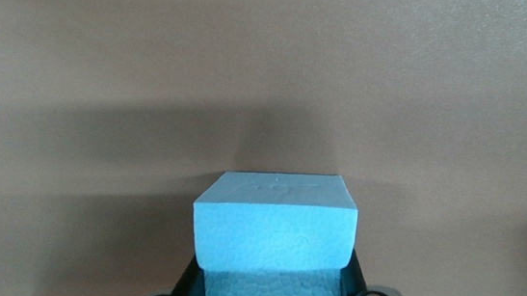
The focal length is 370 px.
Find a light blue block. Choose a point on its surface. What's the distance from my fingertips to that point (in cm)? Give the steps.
Where the fingertips would meet: at (275, 266), depth ≈ 16.4 cm
Light blue block: at (260, 221), depth ≈ 13.2 cm
Forward = object depth − fingertip depth = 13.2 − 16.4 = -3.2 cm
Right of the fingertips ≈ -0.3 cm
Down from the fingertips ≈ -2.8 cm
Straight-line distance = √(forward² + right² + down²) = √((-3.2)² + (-0.3)² + (-2.8)²) = 4.3 cm
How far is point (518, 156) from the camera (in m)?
0.186
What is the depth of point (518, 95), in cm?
18.1
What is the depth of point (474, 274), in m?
0.199
